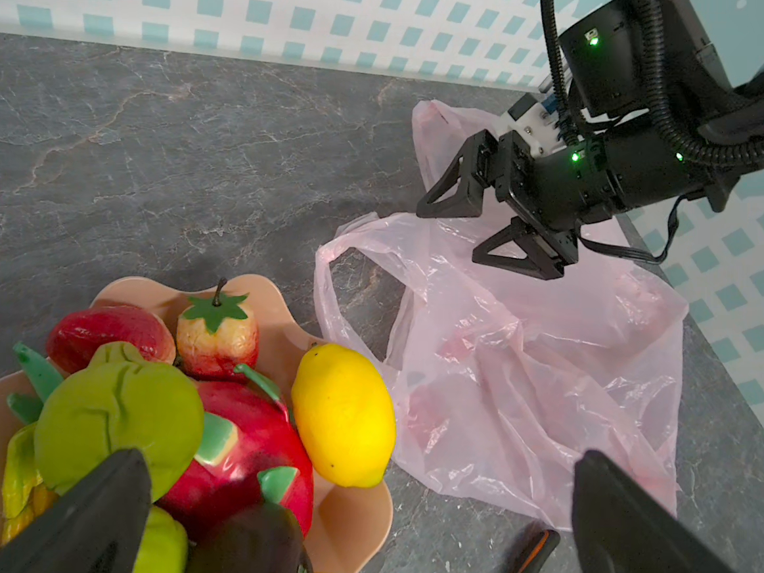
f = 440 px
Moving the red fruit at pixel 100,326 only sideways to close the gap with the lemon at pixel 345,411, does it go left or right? Right.
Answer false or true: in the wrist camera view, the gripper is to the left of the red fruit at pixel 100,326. False.
